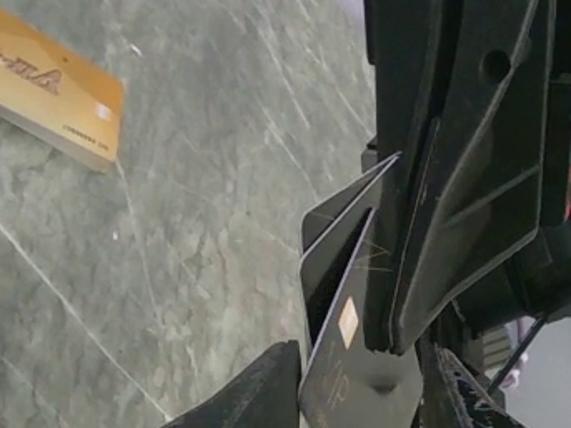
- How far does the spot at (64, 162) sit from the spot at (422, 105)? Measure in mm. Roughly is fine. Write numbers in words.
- Two hundred twenty-four millimetres.
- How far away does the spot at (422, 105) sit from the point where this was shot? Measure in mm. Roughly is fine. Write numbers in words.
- Two hundred millimetres.
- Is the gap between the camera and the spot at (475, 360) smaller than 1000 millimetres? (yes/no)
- Yes.
